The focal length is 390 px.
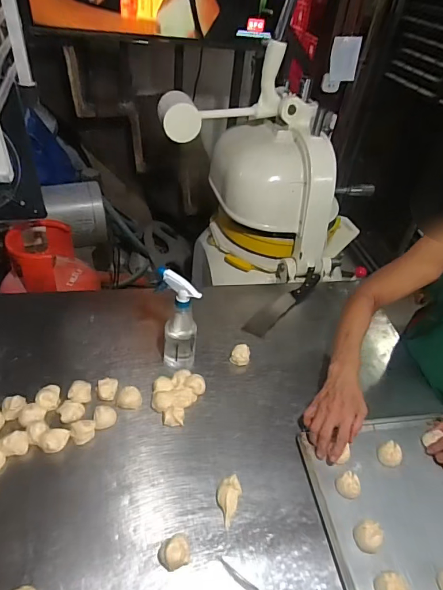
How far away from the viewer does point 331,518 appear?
25.83 inches

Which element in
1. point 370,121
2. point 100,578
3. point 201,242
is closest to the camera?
point 100,578

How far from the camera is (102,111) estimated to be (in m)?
1.318

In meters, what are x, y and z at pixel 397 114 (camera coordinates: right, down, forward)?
(0.930, -0.955, 2.062)

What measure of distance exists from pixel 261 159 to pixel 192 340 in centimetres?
55.5

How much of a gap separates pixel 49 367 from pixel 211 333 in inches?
14.92

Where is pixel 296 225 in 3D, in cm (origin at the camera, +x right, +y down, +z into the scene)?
(20.8, -19.2, 108.1)

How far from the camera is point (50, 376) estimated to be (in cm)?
82.0

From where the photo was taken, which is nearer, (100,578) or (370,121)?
(100,578)

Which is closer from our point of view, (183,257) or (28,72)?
(28,72)

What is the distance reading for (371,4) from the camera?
1942 millimetres

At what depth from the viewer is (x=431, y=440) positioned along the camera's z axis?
755 mm

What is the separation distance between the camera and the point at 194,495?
67.9cm

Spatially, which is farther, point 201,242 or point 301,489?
point 201,242

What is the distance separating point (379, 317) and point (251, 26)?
89.8 centimetres

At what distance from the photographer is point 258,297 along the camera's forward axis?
1.076 meters

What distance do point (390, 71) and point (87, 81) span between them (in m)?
1.537

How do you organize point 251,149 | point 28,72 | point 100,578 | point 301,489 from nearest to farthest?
point 100,578 < point 301,489 < point 28,72 < point 251,149

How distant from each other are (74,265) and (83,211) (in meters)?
0.254

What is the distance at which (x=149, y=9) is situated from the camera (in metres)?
1.031

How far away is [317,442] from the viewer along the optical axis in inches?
28.45

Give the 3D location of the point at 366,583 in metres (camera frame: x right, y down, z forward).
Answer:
(0.222, 0.441, 0.595)

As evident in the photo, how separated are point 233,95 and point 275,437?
1.150 m
